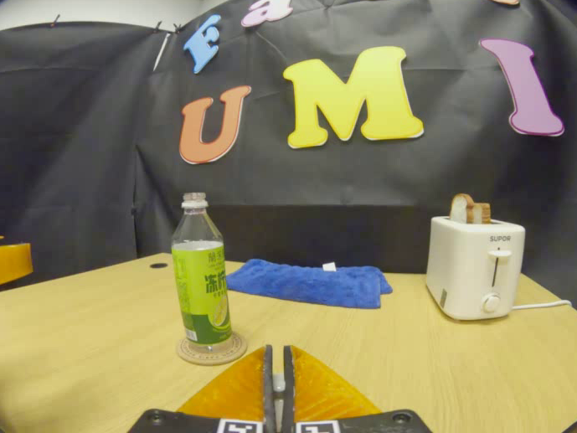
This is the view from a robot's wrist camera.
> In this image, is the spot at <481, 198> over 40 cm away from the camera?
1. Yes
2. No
1.
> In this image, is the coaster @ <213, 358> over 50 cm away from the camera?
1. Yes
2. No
2.
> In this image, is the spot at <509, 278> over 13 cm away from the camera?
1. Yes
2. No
1.
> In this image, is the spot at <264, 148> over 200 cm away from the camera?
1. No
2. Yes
1.
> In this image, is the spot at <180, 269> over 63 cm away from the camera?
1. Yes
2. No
2.
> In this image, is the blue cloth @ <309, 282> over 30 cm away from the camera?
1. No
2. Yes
2.
